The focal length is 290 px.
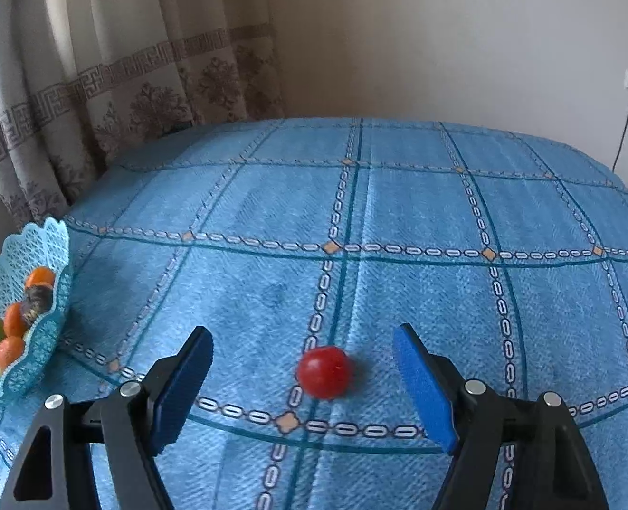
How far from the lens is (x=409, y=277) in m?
0.20

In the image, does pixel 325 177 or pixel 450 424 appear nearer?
pixel 450 424

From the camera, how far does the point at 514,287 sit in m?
0.18

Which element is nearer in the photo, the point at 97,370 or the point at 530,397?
the point at 530,397

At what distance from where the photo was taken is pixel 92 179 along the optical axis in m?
0.34

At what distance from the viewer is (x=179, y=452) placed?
124 millimetres

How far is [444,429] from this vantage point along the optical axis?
0.07m

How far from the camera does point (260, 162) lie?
321mm

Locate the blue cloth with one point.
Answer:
[401, 223]

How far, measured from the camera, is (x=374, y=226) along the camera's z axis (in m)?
0.23

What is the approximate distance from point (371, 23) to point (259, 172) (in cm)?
83.7

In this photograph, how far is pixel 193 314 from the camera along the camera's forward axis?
18.8 centimetres

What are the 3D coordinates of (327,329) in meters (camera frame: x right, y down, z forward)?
(0.008, 0.046, 0.177)

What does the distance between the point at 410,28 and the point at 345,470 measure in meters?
1.08

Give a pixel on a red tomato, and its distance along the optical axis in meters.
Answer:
(323,372), 0.138 meters

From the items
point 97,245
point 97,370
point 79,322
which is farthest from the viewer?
point 97,245

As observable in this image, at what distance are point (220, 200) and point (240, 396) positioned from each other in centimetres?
19.0

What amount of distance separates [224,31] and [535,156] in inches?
27.26

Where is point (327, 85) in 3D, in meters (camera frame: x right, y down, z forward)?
(0.053, -0.607, 0.924)
